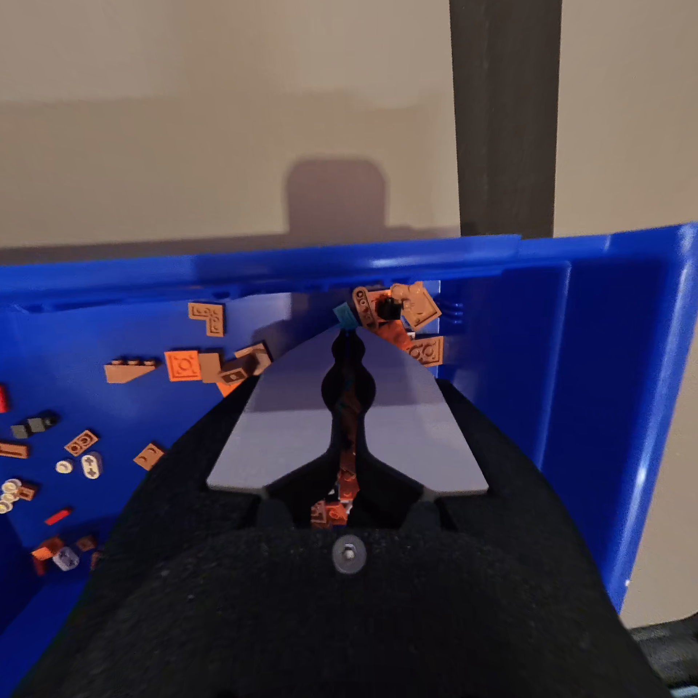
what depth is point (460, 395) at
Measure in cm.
approx. 9.1 centimetres
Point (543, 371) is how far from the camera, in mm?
approx. 89 millimetres
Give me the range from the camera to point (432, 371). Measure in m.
approx. 0.164 metres
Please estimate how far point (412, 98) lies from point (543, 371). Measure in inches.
approx. 5.1 inches
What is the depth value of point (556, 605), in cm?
approx. 4.5 centimetres
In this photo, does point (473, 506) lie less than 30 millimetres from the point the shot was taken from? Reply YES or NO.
NO
